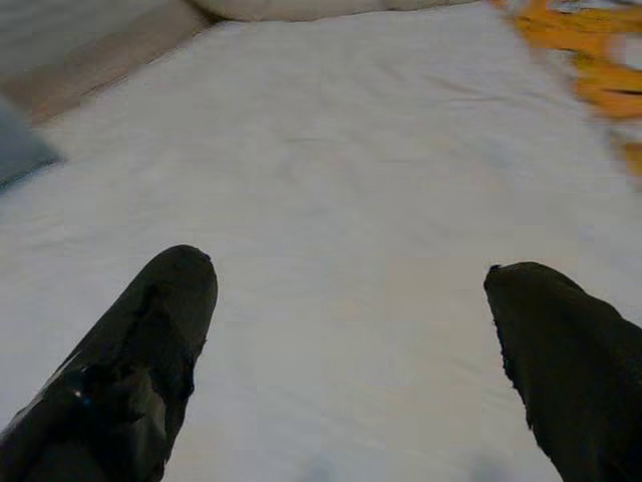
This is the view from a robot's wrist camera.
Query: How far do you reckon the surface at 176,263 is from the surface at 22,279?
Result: Roughly 0.338 m.
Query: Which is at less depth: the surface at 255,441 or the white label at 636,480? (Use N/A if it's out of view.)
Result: N/A
